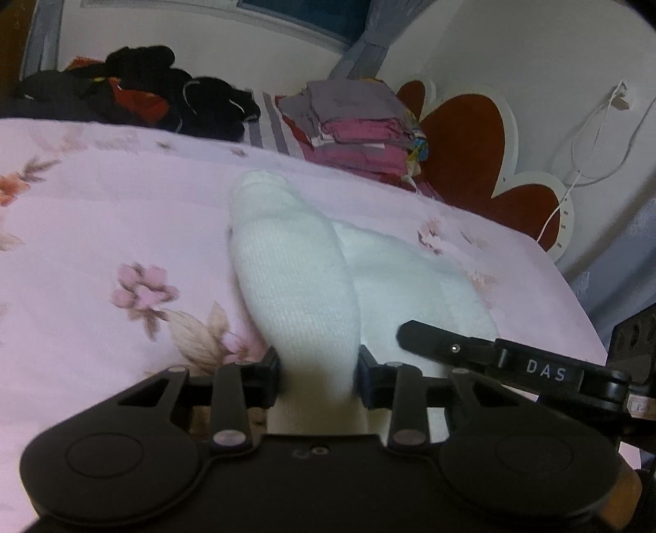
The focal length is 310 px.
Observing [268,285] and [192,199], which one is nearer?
[268,285]

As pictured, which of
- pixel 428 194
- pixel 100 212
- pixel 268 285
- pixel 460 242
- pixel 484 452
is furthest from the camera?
pixel 428 194

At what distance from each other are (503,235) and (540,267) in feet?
0.517

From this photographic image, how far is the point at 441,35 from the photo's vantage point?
1405mm

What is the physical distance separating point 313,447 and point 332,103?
150.7 centimetres

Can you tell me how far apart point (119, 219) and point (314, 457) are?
0.258 m

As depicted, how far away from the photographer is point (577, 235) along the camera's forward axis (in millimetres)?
818

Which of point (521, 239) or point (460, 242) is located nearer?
point (460, 242)

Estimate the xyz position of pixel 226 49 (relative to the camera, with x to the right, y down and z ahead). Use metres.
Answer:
(-0.516, -1.261, 1.277)

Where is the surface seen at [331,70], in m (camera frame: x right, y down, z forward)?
(0.066, -1.260, 1.542)

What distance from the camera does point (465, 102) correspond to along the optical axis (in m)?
1.209

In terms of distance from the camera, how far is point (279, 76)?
4.906 feet

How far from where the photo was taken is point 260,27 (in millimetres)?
1242

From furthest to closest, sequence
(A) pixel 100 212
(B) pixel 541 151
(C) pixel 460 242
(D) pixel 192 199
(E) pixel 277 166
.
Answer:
1. (B) pixel 541 151
2. (C) pixel 460 242
3. (E) pixel 277 166
4. (D) pixel 192 199
5. (A) pixel 100 212

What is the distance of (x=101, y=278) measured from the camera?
186 mm

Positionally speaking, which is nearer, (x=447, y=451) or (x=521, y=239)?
(x=447, y=451)

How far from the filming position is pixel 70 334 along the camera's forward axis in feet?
0.492

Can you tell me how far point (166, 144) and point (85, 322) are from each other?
0.880ft

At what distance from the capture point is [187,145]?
34.7 centimetres

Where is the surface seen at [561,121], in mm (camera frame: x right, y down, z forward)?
(1007, -653, 847)

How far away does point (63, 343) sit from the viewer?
14.3cm

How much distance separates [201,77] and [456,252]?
40.72 inches

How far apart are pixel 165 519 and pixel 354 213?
1.294 ft
